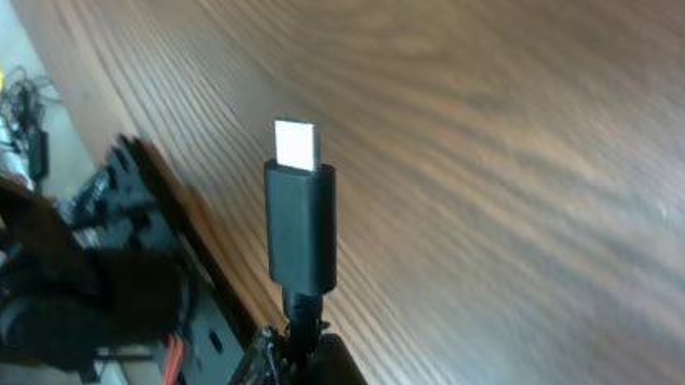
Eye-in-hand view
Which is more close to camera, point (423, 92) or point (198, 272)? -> Point (423, 92).
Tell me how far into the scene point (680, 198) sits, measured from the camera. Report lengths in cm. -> ~22.8 cm.
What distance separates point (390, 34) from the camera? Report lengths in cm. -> ~31.9 cm.
